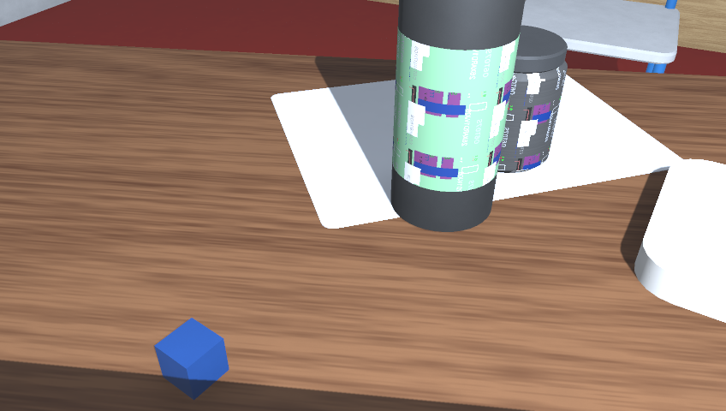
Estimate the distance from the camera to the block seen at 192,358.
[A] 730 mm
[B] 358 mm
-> B
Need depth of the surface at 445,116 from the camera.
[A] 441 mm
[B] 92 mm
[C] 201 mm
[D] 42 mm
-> A
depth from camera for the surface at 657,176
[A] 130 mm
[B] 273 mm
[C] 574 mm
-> C
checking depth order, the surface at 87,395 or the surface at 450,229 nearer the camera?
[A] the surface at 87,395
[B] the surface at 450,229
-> A
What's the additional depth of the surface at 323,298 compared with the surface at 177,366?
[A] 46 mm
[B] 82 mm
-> B
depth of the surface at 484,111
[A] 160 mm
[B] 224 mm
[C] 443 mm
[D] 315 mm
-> C
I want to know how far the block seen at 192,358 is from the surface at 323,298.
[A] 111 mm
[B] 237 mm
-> A
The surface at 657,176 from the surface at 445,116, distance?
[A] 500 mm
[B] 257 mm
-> B
